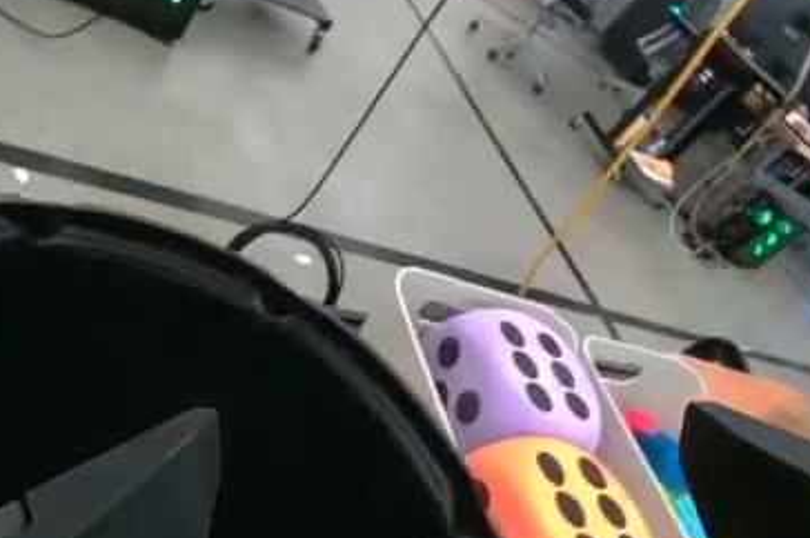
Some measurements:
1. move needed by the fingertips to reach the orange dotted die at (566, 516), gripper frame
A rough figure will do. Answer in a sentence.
Go 6 centimetres right, 12 centimetres down and 15 centimetres forward.
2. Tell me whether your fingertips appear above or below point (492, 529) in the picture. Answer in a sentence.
In the picture, the fingertips are above point (492, 529).
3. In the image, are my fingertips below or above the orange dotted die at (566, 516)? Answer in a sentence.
The fingertips appear above the orange dotted die at (566, 516) in the image.
